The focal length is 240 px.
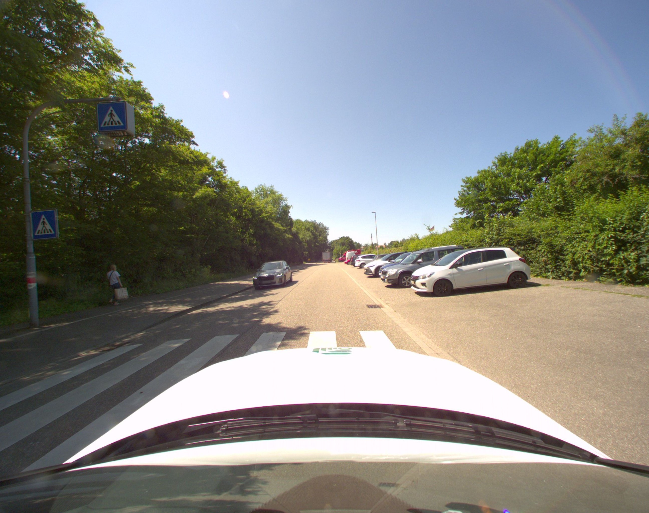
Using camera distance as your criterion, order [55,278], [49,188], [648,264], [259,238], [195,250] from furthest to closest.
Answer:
[259,238], [195,250], [55,278], [49,188], [648,264]

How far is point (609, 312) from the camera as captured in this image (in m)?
4.71

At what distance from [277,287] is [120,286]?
6877mm

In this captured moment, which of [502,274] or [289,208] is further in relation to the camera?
[289,208]

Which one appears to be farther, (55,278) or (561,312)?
(55,278)

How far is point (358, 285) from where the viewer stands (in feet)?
43.4

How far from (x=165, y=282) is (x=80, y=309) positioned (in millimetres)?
5772

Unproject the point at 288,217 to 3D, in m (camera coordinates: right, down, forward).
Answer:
(-11.16, -10.27, 67.51)

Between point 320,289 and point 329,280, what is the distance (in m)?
4.77

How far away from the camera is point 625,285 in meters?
6.57

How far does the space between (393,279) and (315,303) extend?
4.39m

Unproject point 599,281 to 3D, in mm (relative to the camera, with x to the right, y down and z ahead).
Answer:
(8257, 797, 7412)

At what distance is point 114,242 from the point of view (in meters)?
12.6

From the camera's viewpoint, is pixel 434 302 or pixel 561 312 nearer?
pixel 561 312

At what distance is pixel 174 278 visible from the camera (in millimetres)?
17148

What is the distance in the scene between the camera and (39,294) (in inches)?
377

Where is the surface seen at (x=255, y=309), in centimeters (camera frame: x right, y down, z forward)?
(-232, 169, 764)

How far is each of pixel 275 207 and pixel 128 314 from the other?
52.2 meters

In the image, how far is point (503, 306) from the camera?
5937 millimetres

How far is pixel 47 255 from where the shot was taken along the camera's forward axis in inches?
423

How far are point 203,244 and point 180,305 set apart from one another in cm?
1515

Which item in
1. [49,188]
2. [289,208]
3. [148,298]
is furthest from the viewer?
[289,208]

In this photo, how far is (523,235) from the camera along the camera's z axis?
1028 centimetres
